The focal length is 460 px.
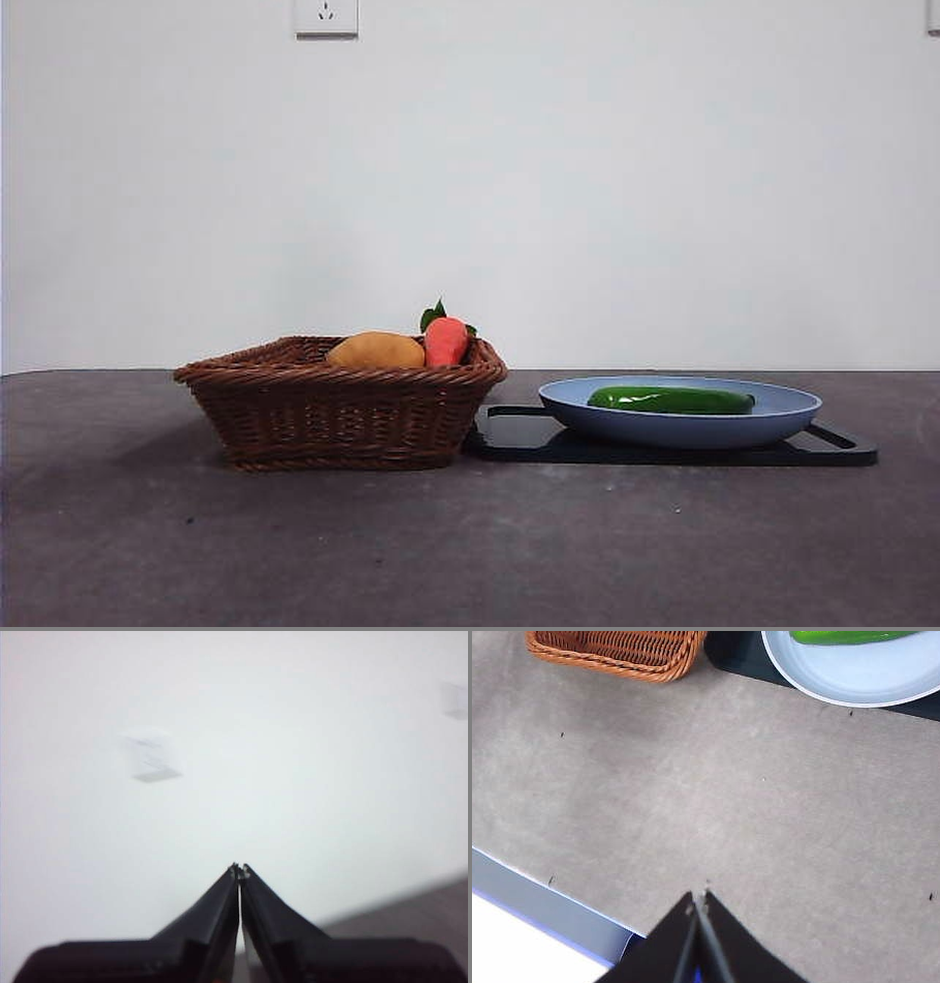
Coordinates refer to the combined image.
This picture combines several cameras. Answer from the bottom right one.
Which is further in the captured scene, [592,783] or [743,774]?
[592,783]

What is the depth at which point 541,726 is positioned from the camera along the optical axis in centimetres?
52.4

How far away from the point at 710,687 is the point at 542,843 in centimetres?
23.7

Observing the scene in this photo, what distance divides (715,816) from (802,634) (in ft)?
0.583

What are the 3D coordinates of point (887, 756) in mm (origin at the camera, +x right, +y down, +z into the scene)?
(153, -43, 396)

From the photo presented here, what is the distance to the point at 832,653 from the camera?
426 mm

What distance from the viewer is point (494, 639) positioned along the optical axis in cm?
58.2

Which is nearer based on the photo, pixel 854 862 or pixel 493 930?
pixel 854 862

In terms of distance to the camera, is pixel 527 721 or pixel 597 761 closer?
pixel 597 761

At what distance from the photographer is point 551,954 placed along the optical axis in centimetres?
45.7

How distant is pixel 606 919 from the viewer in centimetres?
44.7

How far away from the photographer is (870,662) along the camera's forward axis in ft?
1.356

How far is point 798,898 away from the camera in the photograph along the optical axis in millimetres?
391

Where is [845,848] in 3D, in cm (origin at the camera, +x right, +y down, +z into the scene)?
(11.6, 3.5, 38.9)

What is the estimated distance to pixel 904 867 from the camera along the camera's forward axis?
0.371 m

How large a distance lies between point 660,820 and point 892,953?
0.754 feet

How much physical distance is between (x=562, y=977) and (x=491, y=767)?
25.1cm
